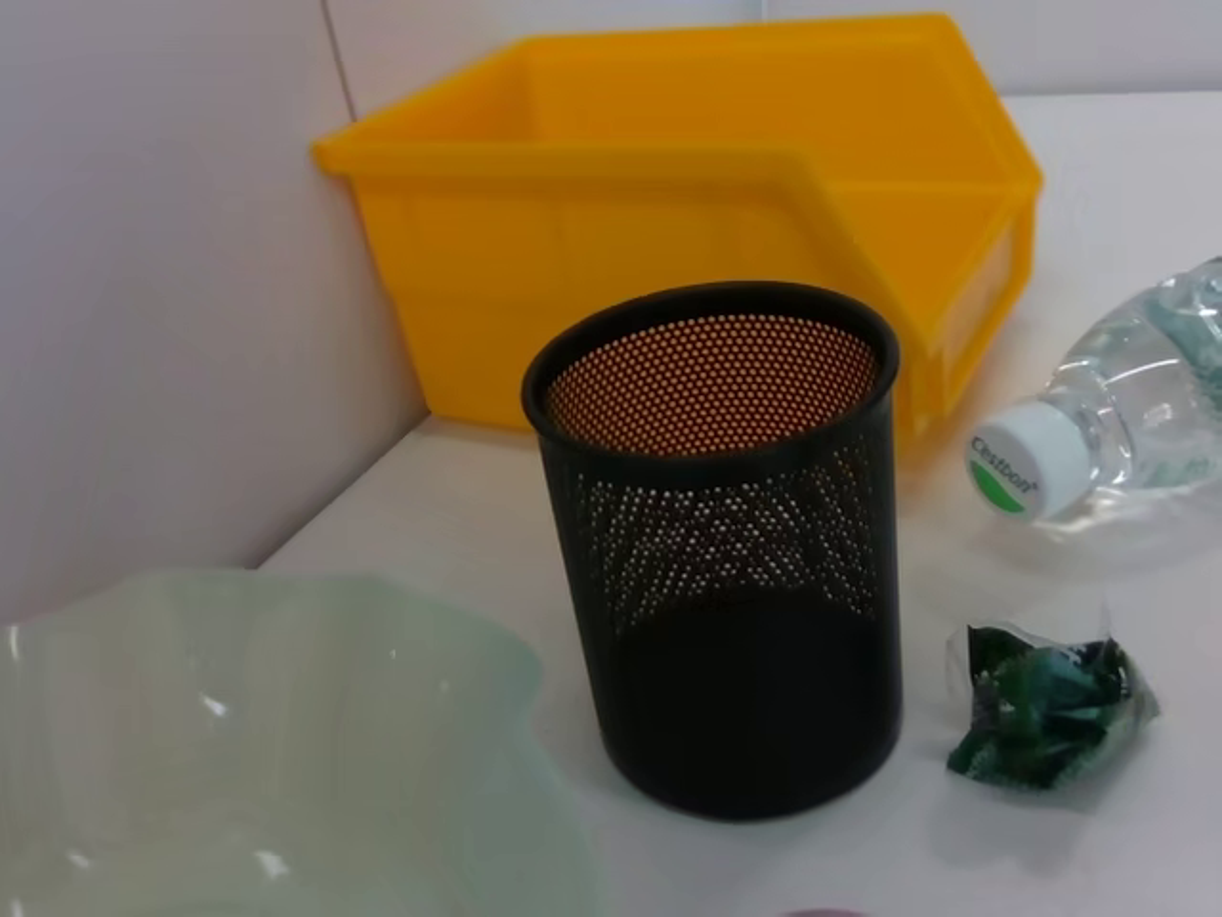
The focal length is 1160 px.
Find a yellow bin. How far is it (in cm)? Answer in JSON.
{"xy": [579, 172], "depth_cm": 36.0}
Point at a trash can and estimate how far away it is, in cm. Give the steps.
Position in the image: (711, 419)
Endpoints: (709, 285), (712, 816)
Apparent span = √((712 - 709)² + (816 - 285)²) = 531 px
Real span ≈ 12.9 cm
Distance = focal length · real span / apparent span = 1160 · 12.9 / 531 = 28.2 cm
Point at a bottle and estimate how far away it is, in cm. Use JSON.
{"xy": [1127, 419], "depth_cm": 32.7}
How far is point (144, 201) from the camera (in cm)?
34.9
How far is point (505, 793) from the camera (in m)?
0.250
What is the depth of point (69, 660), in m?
0.296
